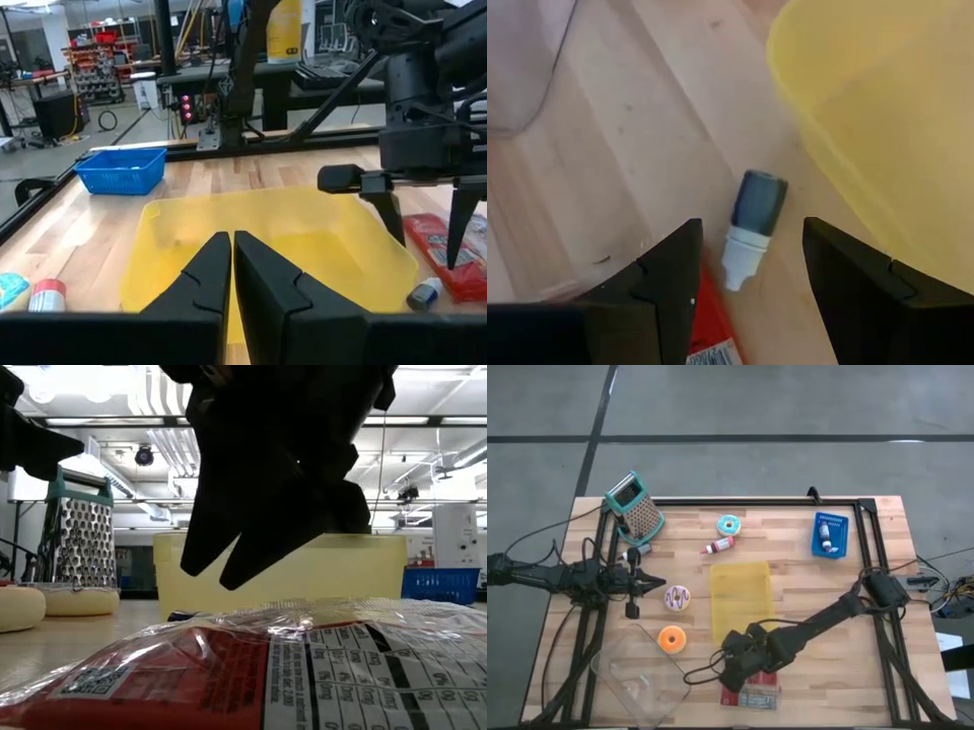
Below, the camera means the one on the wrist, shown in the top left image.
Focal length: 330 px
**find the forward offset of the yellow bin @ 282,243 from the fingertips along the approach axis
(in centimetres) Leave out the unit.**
28.1

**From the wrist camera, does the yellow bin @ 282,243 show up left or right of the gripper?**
right

